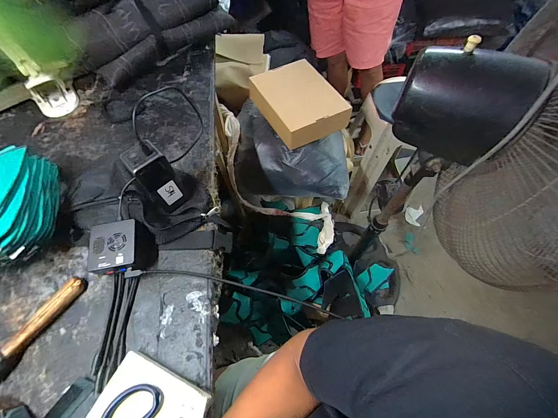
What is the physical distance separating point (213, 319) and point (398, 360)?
30.4 centimetres

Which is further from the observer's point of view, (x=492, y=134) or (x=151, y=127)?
(x=151, y=127)

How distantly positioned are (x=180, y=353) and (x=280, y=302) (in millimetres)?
493

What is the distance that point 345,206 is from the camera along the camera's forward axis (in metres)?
1.282

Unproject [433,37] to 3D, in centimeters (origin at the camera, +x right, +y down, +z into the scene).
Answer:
(89.0, -99.0, 149.5)

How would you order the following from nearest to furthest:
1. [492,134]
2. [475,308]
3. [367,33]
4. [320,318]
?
[492,134]
[320,318]
[367,33]
[475,308]

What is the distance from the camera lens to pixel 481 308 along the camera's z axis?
1155 mm

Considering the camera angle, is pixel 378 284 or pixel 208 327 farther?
pixel 378 284

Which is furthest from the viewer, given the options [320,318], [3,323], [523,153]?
[320,318]

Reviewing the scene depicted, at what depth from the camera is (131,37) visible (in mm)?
620

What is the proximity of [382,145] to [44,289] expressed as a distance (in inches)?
38.35

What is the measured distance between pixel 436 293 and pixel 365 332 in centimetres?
110.4

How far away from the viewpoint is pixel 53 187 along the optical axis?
0.476 meters

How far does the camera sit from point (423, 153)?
473 mm

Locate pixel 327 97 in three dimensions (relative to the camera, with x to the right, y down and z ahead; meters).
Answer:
(0.141, -0.325, 0.757)

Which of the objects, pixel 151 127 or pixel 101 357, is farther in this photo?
pixel 151 127

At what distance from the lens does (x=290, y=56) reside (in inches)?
42.67

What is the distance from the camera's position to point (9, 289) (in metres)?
0.434

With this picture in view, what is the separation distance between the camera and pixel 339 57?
3.977ft

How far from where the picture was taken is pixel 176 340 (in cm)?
39.0

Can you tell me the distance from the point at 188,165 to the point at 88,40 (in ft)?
1.227

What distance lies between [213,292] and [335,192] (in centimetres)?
51.2

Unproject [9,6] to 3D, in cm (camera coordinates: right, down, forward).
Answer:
(-67.3, -50.7, 64.7)
